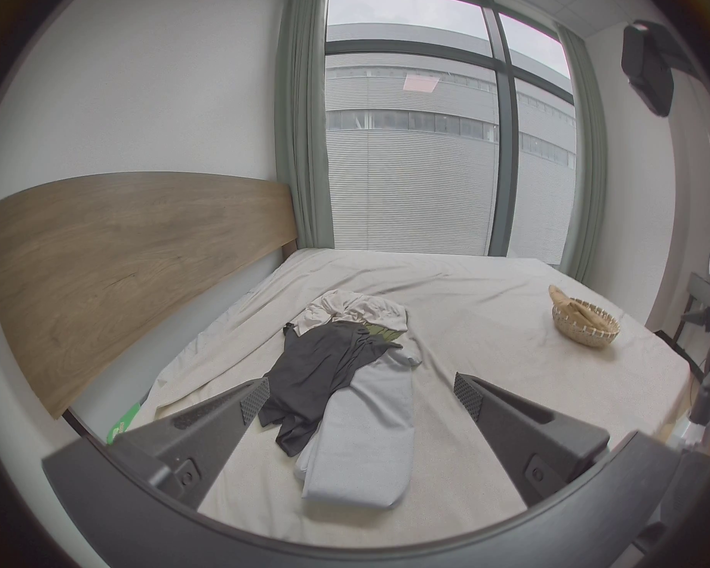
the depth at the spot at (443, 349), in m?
0.490 meters
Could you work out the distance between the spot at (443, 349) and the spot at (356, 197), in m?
1.250 meters
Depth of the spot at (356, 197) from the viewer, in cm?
140.7 centimeters
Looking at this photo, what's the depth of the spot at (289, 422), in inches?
11.0 inches
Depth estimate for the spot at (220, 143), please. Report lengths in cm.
64.8 centimeters
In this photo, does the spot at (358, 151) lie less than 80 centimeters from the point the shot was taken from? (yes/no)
no
